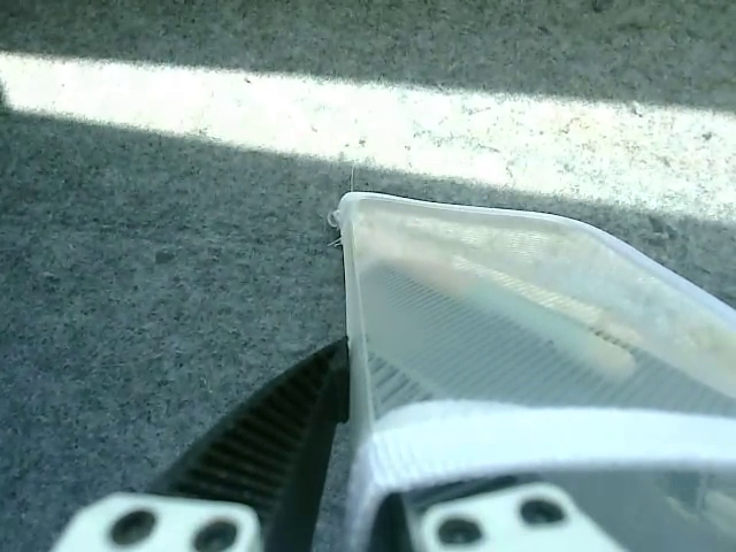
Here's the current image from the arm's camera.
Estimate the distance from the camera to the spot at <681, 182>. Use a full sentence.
The range from the camera to the spot at <681, 182> is 277 millimeters.

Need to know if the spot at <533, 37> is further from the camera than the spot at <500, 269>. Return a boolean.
true

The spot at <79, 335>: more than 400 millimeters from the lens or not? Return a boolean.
false

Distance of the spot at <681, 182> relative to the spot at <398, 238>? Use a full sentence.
As the crow flies, the spot at <398, 238> to the spot at <681, 182> is 158 millimeters.

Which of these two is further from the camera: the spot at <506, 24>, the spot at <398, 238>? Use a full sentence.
Looking at the spot at <506, 24> and the spot at <398, 238>, the one further back is the spot at <506, 24>.

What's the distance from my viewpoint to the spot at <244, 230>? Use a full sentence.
The distance from the camera to the spot at <244, 230> comes out to 278 millimeters.

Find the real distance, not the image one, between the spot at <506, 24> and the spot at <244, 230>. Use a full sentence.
As the crow flies, the spot at <506, 24> to the spot at <244, 230> is 188 millimeters.

